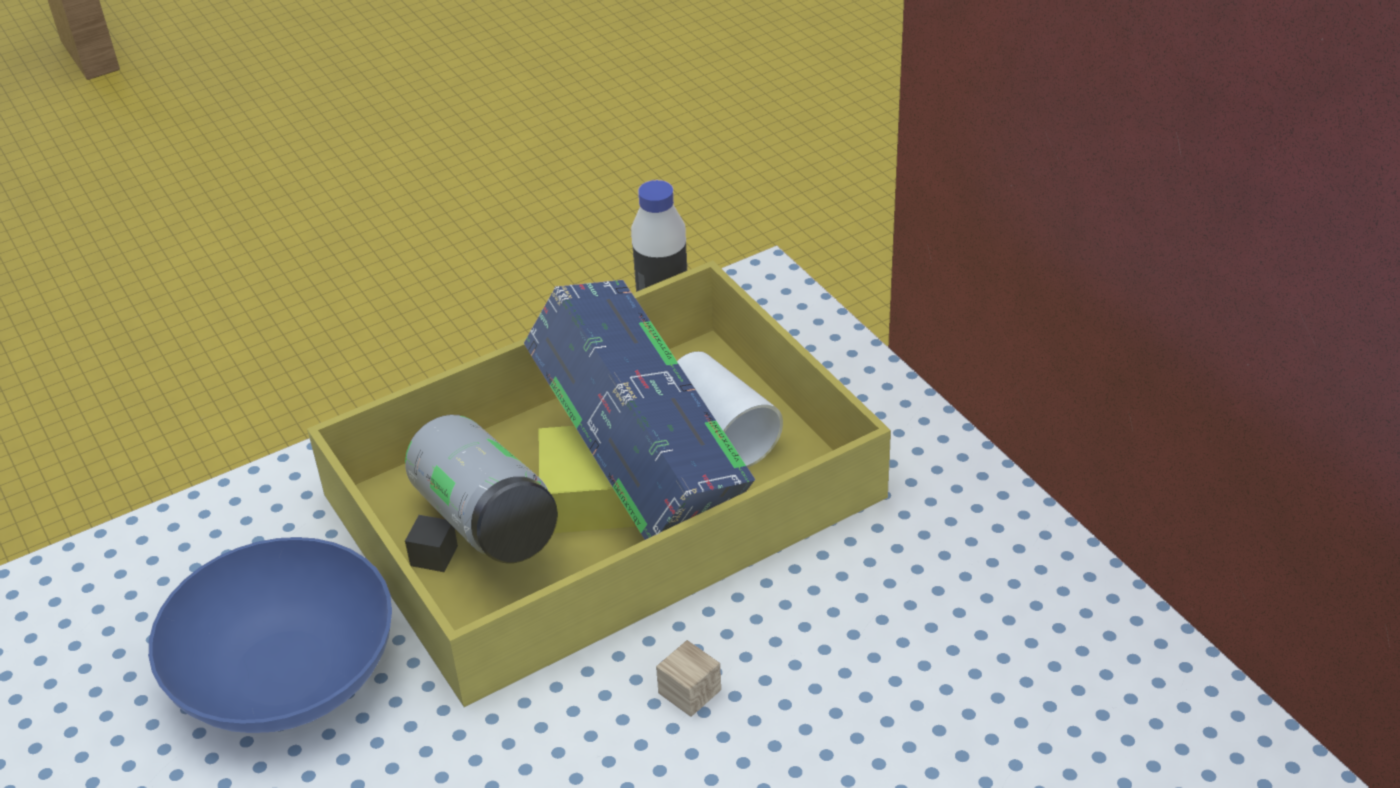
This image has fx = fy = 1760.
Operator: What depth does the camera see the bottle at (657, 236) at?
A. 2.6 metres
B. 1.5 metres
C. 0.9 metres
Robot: B. 1.5 metres
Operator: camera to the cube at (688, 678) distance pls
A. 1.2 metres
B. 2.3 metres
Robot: A. 1.2 metres
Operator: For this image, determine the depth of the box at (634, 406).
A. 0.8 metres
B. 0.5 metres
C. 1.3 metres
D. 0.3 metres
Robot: C. 1.3 metres
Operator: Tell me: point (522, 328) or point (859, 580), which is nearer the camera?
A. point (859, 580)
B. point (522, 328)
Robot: A. point (859, 580)
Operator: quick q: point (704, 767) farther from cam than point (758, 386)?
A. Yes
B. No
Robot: B. No
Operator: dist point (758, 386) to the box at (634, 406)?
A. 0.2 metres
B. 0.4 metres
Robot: A. 0.2 metres
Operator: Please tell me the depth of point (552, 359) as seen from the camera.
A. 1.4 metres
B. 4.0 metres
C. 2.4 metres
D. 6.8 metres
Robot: A. 1.4 metres
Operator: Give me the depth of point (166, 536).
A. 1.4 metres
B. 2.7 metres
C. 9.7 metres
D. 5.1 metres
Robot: A. 1.4 metres
